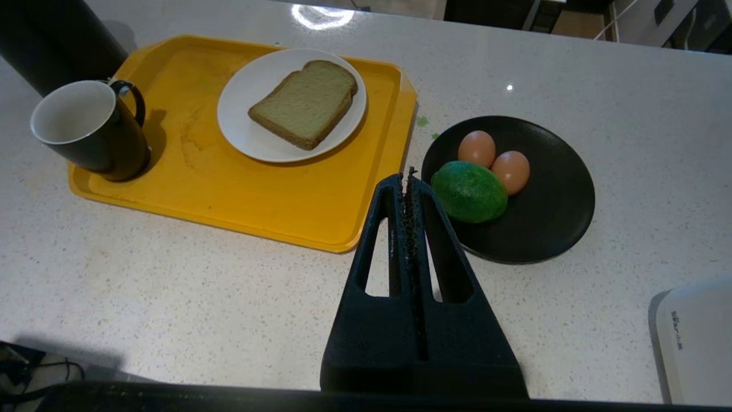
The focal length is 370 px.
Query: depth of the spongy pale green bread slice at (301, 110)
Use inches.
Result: 19.2in
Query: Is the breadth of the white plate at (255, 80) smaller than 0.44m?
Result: Yes
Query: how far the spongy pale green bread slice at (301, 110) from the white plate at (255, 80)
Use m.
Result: 0.100m
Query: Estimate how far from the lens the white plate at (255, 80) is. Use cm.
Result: 52.7cm
